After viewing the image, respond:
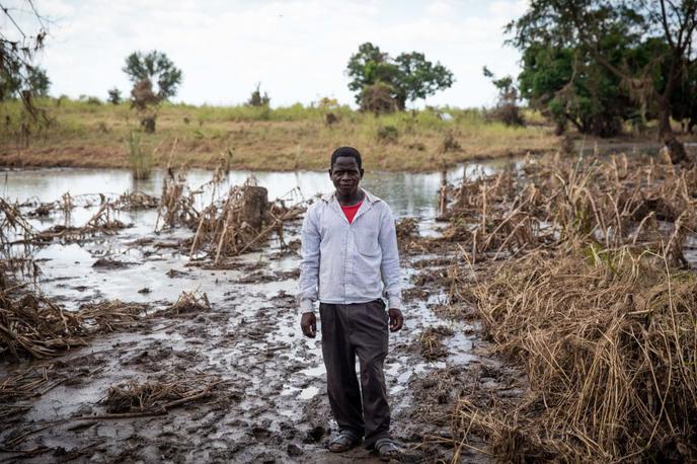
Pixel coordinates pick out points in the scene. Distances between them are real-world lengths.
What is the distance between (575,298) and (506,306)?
652 mm

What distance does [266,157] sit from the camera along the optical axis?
2311 cm

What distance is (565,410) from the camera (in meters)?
3.43

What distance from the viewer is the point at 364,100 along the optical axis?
34.9m

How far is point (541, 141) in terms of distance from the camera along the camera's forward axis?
29.0 meters

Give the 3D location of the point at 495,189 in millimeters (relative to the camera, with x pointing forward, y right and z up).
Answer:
(11180, 2425, 692)

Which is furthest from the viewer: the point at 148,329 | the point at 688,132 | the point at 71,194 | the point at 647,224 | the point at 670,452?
the point at 688,132

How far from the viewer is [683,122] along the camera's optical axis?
3394 centimetres

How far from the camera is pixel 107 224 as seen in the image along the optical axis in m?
10.6

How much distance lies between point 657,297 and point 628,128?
34.3m

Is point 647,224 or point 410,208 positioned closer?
point 647,224

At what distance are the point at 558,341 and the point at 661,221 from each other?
7260 mm

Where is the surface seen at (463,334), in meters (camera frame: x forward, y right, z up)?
(5.29, 0.90, -0.80)

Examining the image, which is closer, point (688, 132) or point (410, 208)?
point (410, 208)

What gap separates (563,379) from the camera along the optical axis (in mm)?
3832

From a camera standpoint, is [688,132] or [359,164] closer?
[359,164]

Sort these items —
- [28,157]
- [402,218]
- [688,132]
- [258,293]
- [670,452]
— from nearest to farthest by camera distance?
[670,452] → [258,293] → [402,218] → [28,157] → [688,132]

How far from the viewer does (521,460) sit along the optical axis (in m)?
3.05

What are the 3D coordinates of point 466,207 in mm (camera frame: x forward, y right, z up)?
(11484, 1994, 419)

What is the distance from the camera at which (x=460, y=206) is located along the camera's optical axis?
11539 mm

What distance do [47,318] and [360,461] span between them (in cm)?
308

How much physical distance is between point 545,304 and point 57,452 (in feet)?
10.9

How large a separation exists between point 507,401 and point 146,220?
924 centimetres
